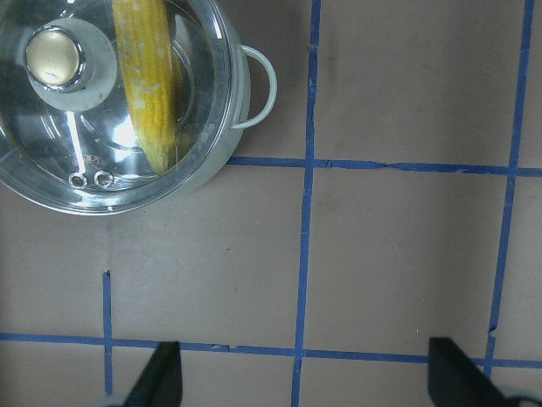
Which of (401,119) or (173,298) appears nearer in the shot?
(401,119)

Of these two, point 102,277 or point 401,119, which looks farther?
point 102,277

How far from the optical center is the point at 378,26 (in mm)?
454

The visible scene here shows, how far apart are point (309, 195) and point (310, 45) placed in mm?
171

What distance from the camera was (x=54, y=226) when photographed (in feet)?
1.638

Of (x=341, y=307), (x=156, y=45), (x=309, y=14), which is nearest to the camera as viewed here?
(x=156, y=45)

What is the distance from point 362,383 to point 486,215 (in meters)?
0.256

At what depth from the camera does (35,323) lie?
516 millimetres

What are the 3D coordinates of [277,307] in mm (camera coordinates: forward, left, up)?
(502, -8, -129)

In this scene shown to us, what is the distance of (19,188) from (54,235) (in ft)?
0.555

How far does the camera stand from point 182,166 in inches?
13.92

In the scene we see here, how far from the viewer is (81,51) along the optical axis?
28.6cm

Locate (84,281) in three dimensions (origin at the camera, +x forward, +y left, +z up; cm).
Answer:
(50.6, 23.3, -9.7)

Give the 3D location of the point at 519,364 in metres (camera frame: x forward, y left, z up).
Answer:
(0.498, -0.307, -0.199)

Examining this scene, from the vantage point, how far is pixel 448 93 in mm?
460

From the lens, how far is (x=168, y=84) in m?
0.392

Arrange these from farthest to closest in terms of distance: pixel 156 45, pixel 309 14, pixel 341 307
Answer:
pixel 341 307 > pixel 309 14 > pixel 156 45

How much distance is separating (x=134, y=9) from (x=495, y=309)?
1.692 ft

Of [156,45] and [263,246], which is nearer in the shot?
[156,45]

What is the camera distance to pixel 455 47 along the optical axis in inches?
17.83

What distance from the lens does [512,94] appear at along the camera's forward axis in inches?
17.98

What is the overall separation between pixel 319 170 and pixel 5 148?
316mm

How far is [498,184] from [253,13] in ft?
1.126
